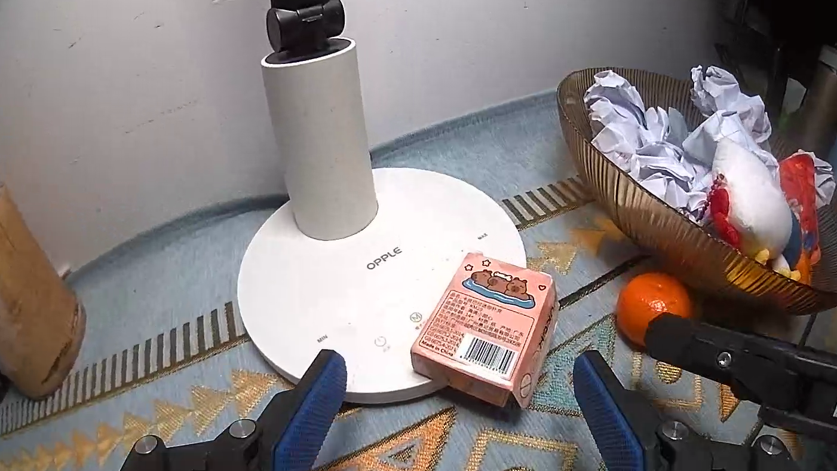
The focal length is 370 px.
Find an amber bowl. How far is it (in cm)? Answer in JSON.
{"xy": [671, 229], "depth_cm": 14.1}
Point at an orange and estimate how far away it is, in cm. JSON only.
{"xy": [653, 303], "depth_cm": 15.6}
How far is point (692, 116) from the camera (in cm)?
29.0
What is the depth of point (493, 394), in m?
0.13
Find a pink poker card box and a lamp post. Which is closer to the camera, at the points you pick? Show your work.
Pink poker card box: at (486, 327), depth: about 13.6 cm
Lamp post: at (318, 145), depth: about 15.6 cm
Depths: 13.6 < 15.6
Closer to the camera: pink poker card box
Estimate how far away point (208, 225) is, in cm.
22.0
